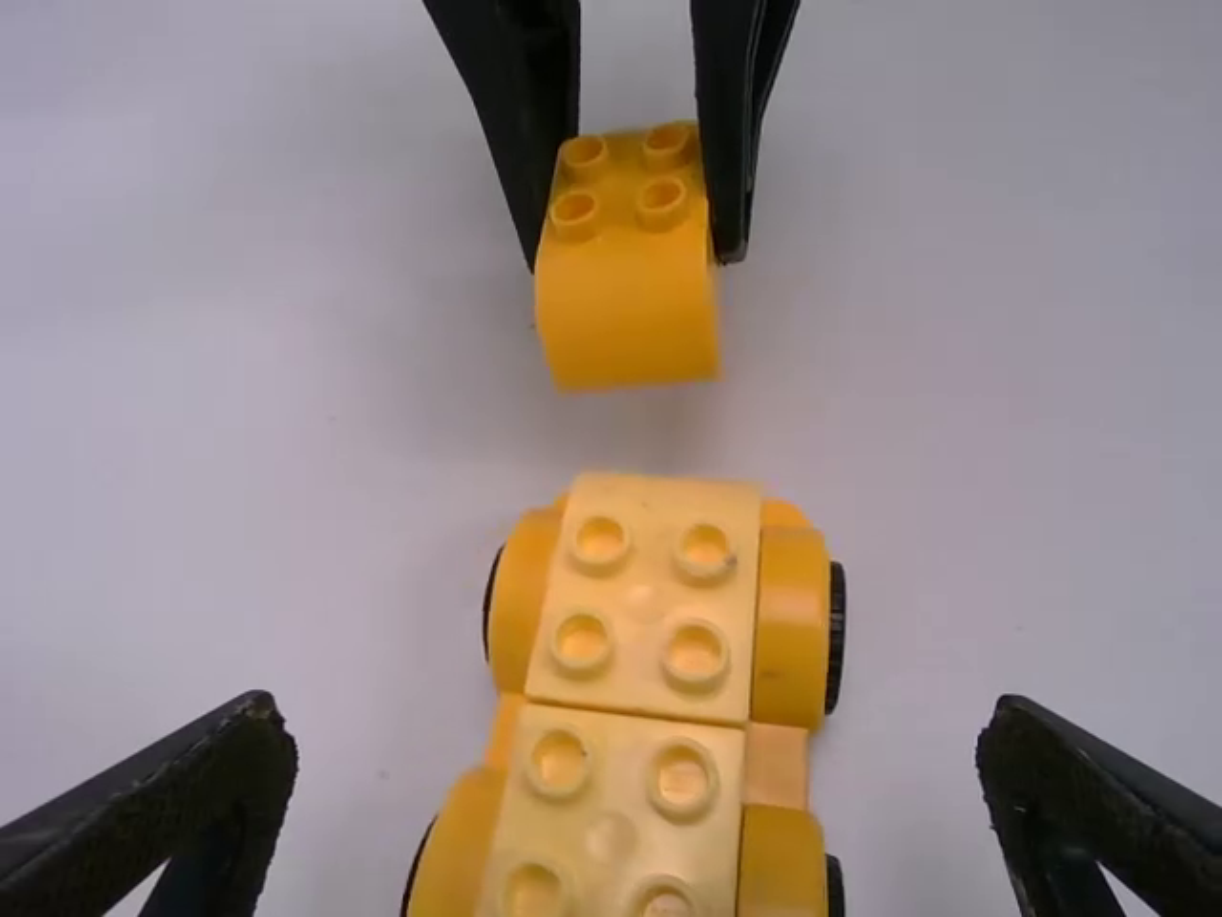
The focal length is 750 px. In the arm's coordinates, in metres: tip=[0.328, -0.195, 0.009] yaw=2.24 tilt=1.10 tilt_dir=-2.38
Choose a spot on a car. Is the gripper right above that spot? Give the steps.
Car: pixel (648, 686)
Where the gripper would land: (640, 751)
Offset right in the picture ≈ 0.002 m
Offset up in the picture ≈ 0.009 m
Picture right, in the arm's axes = (cos(yaw), sin(yaw)) = (cos(2.24), sin(2.24)) = (-0.620, 0.784)
Picture up, in the arm's axes = (-sin(yaw), cos(yaw)) = (-0.784, -0.620)
Move = offset right × picture right + offset up × picture up = 0.002 × (-0.620, 0.784) + 0.009 × (-0.784, -0.620) = (-0.008, -0.004) m
Goal = tip + move = (0.328, -0.195) + (-0.008, -0.004) = (0.320, -0.199) m
Length of the move = √((-0.008)² + (-0.004)²) = 0.009 m
Lined up (within 0.02 m)? 0.009 < 0.02, so yes
